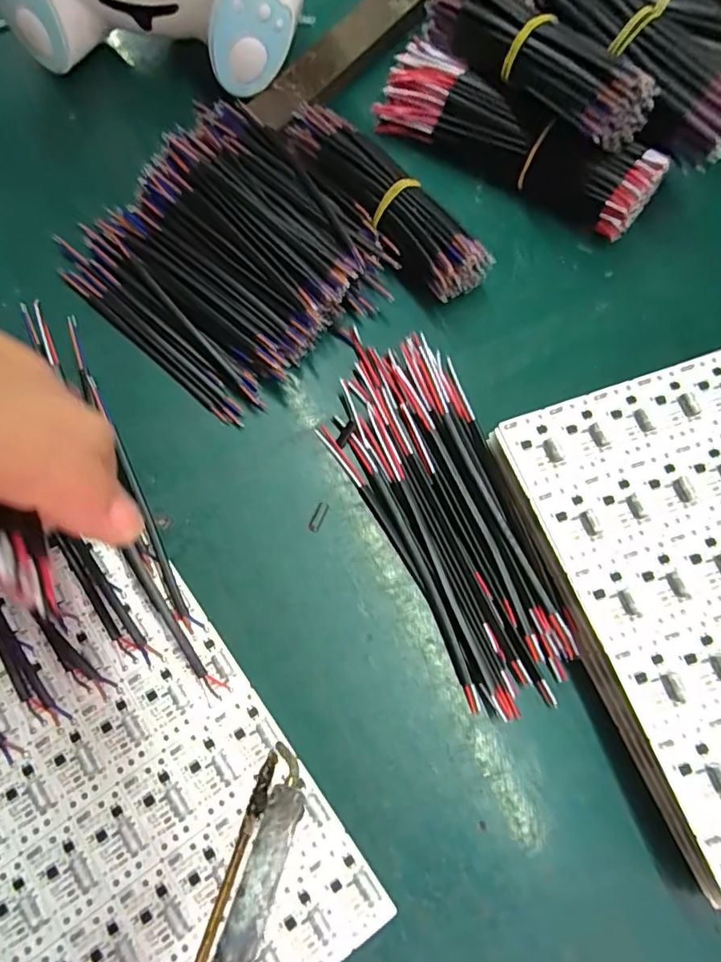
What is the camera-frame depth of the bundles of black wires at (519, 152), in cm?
34.0
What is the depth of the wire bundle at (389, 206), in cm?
32.3
